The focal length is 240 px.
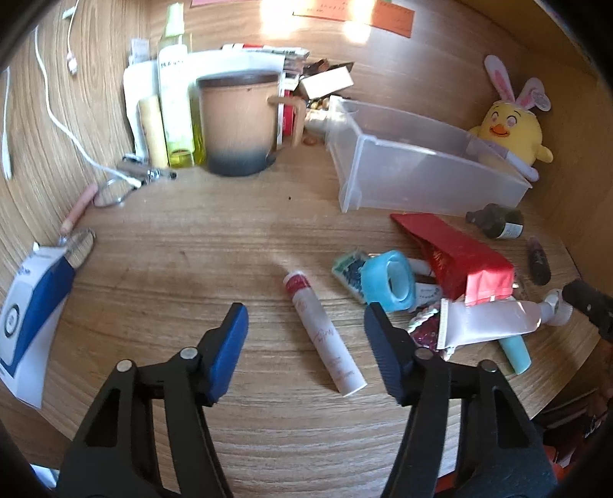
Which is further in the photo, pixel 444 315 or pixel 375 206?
pixel 375 206

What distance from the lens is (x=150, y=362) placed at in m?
0.109

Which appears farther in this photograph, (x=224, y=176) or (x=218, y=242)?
(x=224, y=176)

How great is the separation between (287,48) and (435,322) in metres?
0.344

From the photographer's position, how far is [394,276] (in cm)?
15.3

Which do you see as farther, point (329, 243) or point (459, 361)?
point (329, 243)

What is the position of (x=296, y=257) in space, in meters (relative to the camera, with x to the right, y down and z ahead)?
(-0.007, 0.007, 0.178)

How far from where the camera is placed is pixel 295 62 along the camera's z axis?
9.39 inches

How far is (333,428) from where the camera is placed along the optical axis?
0.320ft

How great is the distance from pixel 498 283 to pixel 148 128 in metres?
0.375

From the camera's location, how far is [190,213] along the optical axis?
20.3 centimetres

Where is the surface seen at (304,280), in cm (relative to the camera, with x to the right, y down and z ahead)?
(-0.1, 2.1, 15.1)

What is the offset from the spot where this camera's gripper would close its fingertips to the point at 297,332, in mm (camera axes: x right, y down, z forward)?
(-5, 17, 7)

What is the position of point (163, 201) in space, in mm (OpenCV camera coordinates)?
(-152, -49, 213)

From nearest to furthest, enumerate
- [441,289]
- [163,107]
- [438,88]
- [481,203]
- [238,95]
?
[441,289]
[238,95]
[163,107]
[481,203]
[438,88]

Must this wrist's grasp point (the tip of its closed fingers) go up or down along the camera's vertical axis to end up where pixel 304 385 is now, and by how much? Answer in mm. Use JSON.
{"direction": "down", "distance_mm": 42}

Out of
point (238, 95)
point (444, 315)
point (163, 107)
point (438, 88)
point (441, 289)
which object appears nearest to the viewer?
point (444, 315)

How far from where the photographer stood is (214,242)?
0.181m

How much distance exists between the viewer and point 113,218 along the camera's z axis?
190 mm

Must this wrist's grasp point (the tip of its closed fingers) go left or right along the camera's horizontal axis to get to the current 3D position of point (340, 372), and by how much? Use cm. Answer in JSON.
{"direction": "right", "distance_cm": 1.8}

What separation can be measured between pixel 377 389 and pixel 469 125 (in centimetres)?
55.3

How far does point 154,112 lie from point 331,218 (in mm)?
241

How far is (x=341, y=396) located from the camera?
0.365 feet

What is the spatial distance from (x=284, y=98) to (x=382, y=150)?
0.107m

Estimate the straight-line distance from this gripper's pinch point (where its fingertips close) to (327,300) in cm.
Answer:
2.8

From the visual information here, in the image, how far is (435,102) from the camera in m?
0.358

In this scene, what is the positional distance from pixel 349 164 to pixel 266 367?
0.169 metres
